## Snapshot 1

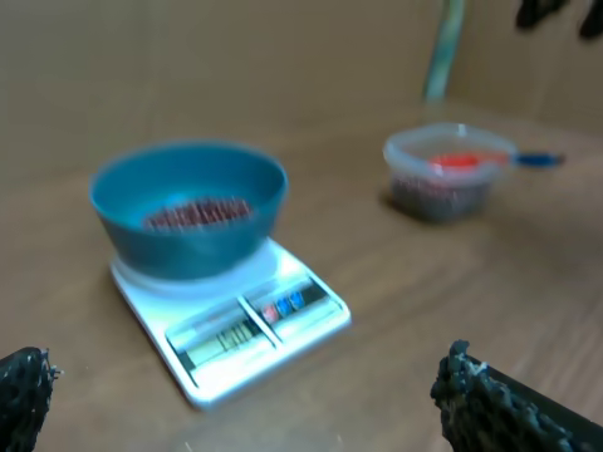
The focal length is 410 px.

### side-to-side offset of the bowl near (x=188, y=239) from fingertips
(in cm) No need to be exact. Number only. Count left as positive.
4

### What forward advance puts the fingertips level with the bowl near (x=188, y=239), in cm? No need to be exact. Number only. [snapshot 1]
18

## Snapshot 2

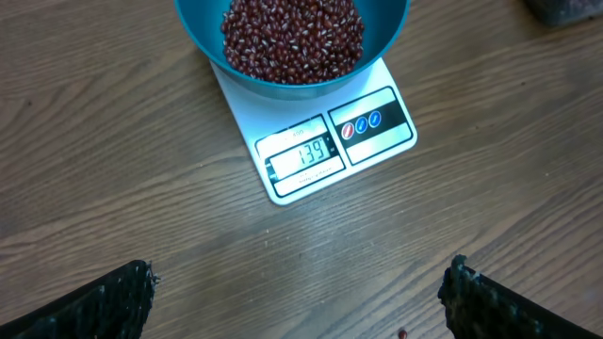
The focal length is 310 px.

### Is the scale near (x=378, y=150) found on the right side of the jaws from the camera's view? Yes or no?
yes

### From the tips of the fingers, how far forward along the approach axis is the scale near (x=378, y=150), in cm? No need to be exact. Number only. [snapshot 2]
20

